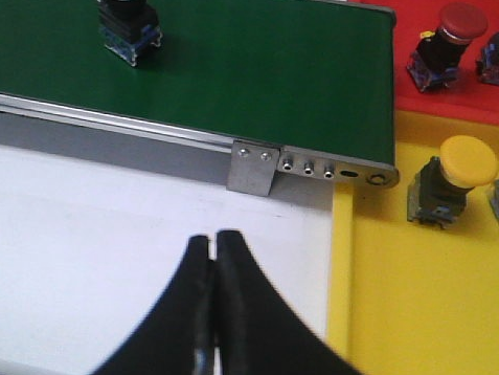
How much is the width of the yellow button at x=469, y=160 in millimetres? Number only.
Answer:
36
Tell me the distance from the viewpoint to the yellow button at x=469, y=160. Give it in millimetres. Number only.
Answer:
337
